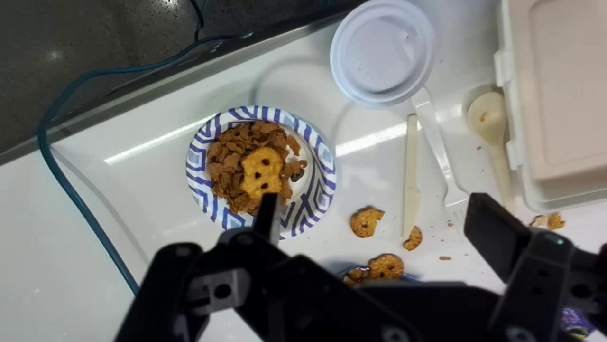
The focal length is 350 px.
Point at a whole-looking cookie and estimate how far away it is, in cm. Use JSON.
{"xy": [386, 267], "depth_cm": 42.4}
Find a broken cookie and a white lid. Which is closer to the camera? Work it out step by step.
Broken cookie: pixel (366, 222), depth ≈ 39.7 cm
White lid: pixel (381, 57), depth ≈ 32.1 cm
Compare the depths: 32.1 < 39.7
Closer: white lid
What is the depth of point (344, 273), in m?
0.431
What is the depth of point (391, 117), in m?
0.347
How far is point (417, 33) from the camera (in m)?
0.304
